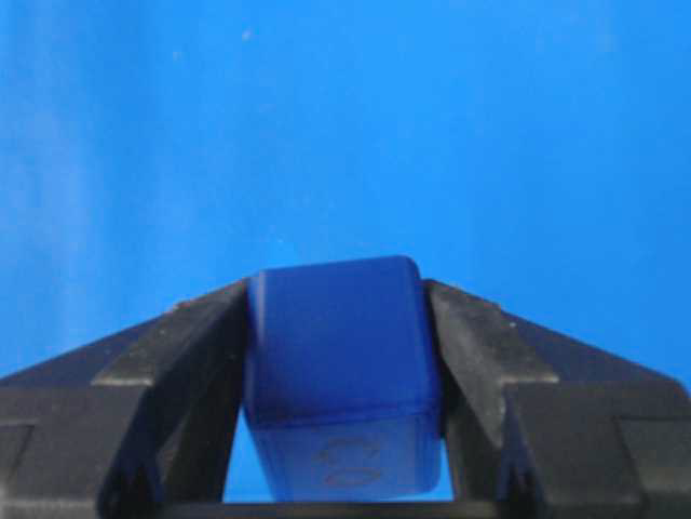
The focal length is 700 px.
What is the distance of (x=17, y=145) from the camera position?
29.0 centimetres

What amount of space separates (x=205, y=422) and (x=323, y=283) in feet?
0.124

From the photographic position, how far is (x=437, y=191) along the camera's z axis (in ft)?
0.938

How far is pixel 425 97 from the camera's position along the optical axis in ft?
0.969

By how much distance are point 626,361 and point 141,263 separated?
22.0cm

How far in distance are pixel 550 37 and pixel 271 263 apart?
15.5 cm

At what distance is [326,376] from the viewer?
13.2cm

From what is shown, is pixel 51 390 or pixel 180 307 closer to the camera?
pixel 51 390

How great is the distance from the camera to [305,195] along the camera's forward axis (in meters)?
0.286

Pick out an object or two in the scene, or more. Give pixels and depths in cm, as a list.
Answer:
- blue block [340,345]: 13.7 cm

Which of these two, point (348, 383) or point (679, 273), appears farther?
point (679, 273)

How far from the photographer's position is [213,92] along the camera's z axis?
296 mm

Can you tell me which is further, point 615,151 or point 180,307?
point 615,151

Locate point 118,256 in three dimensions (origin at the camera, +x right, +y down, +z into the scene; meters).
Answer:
(-0.089, -0.005, 0.281)

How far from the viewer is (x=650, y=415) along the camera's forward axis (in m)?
0.080

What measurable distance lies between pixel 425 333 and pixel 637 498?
6.2cm

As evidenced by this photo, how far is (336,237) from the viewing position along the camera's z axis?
0.924 ft

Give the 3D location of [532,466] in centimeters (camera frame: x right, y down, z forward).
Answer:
(2.3, 2.3, 8.3)
